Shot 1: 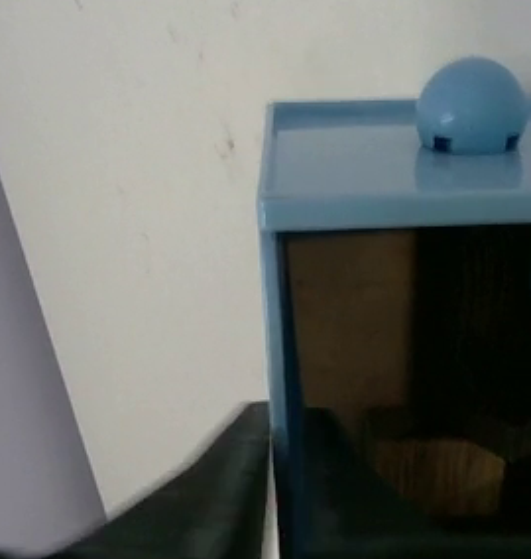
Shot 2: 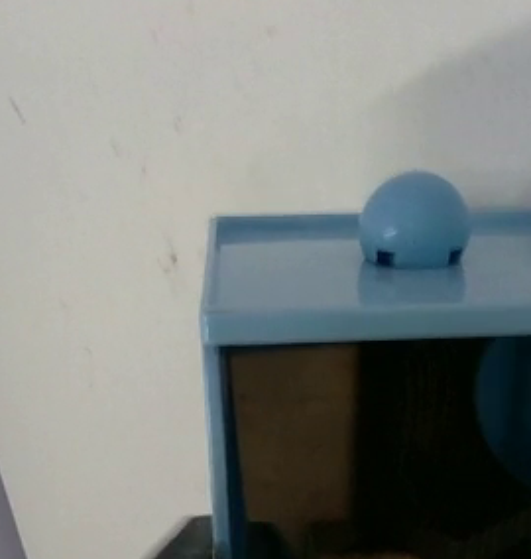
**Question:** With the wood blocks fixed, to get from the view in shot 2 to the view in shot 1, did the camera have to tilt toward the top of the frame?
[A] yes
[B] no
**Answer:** B

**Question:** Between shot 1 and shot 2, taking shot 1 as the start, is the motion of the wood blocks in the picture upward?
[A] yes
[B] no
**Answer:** B

